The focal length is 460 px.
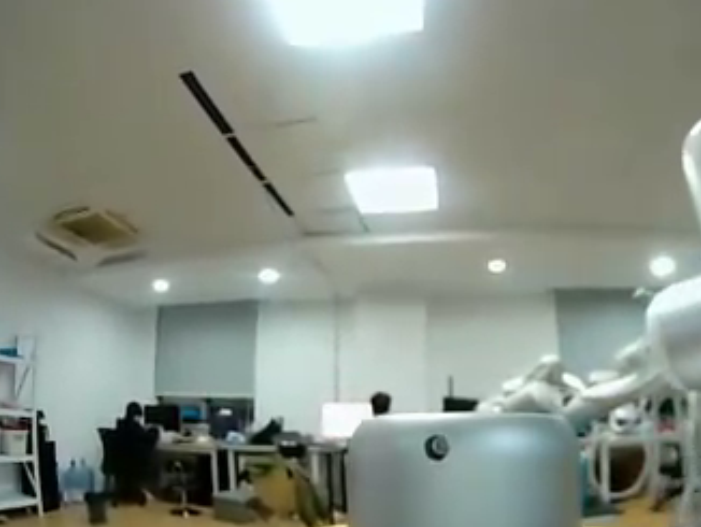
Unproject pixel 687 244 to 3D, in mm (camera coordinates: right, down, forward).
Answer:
(3132, -301, 3477)

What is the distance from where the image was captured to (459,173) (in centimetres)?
297.0

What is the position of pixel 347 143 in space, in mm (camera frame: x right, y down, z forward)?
(-45, -731, 2726)

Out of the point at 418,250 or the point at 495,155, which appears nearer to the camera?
the point at 495,155

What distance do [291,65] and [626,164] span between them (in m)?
2.168

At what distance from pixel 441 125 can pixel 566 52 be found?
2.807 feet

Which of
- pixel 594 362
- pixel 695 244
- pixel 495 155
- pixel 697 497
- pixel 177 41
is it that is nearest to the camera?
pixel 697 497

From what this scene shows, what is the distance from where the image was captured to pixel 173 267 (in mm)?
4463

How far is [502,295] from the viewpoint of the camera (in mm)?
4579

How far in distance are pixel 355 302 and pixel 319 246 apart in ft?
3.552

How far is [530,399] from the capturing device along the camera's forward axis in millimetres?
1322

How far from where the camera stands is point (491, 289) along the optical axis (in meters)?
4.662

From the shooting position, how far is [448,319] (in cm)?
460.6

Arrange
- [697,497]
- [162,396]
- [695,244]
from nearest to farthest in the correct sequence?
1. [697,497]
2. [695,244]
3. [162,396]

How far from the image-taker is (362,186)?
3.194 m

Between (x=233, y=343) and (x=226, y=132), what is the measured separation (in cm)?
305.1

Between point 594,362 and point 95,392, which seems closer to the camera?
point 594,362

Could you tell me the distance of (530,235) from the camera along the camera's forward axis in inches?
144.33

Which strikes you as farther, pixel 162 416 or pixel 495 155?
pixel 162 416

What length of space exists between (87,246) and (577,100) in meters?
4.351

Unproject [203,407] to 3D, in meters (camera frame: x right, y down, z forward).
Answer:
(-1.783, 1.565, 4.945)

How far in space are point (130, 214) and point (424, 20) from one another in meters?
2.829

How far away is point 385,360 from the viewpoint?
461.1 cm
